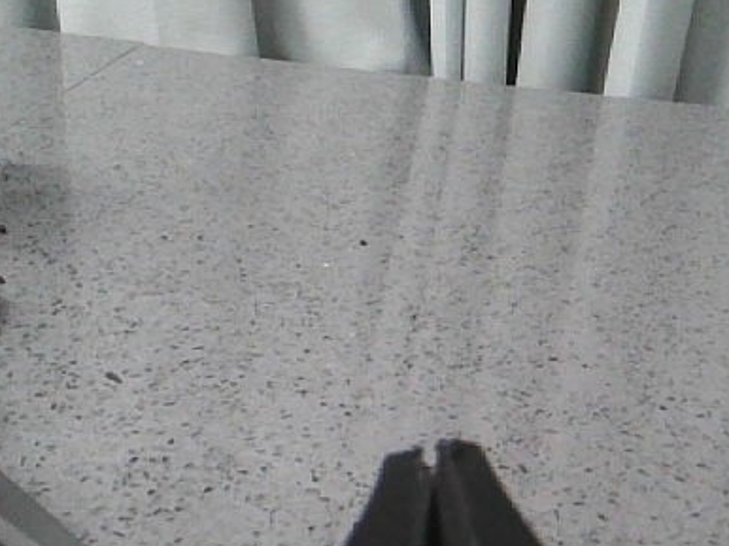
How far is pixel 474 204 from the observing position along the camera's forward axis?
40.9 centimetres

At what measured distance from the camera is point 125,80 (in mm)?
534

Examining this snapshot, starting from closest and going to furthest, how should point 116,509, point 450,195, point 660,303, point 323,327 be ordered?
point 116,509 → point 323,327 → point 660,303 → point 450,195

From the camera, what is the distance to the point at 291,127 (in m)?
0.484

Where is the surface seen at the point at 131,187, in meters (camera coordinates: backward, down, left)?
(-0.402, -0.036, 0.098)

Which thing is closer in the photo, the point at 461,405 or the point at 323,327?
the point at 461,405

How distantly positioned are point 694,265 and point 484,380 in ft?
0.430

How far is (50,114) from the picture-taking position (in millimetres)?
478

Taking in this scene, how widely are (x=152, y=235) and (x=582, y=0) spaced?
1.133 feet

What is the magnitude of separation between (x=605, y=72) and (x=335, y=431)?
0.427 meters

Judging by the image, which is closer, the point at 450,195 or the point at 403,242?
the point at 403,242

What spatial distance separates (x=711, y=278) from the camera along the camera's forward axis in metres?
0.356

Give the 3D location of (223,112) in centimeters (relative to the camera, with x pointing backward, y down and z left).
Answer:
(-49.8, -8.5, 7.4)

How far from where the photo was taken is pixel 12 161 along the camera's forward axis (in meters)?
0.420

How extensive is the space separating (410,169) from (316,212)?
7.2 cm

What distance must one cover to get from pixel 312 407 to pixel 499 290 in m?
0.100

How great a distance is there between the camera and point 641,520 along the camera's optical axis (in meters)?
0.231

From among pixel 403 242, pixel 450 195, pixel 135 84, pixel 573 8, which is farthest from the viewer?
pixel 573 8

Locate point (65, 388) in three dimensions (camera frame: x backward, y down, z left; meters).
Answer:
(-0.272, 0.033, 0.084)

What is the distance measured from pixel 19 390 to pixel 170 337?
0.047m

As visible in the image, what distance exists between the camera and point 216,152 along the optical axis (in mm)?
447

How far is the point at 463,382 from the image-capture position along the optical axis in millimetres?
282

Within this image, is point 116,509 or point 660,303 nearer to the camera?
point 116,509
